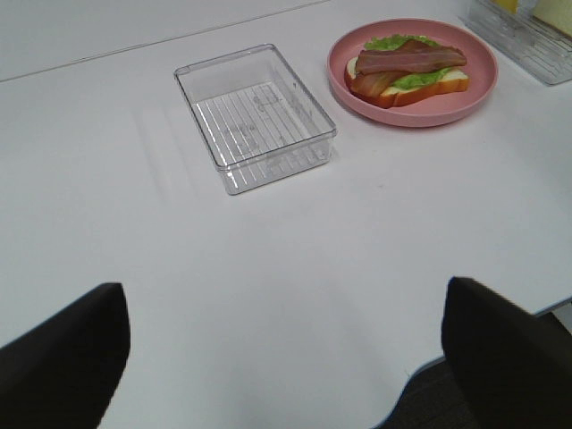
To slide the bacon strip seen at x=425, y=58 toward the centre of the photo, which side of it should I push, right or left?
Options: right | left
right
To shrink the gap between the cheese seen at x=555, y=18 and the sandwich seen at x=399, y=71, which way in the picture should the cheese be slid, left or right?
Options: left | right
left
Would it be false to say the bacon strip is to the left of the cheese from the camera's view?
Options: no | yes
no
